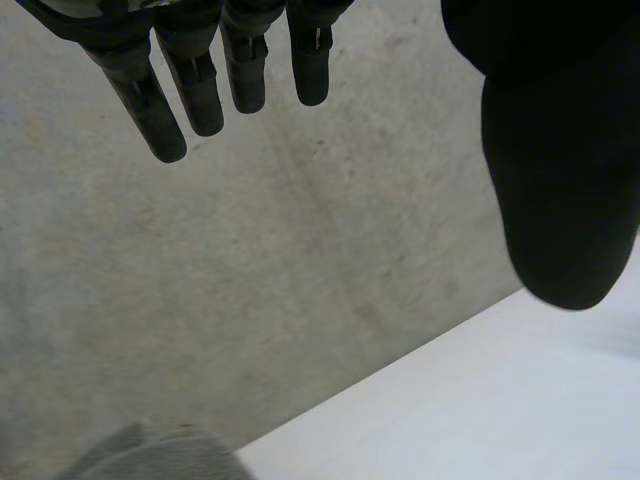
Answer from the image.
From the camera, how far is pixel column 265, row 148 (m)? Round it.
about 0.69 m
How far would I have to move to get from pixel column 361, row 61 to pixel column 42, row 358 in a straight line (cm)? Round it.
about 74 cm
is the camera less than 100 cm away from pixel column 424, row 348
yes
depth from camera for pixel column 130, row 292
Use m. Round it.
about 0.62 m
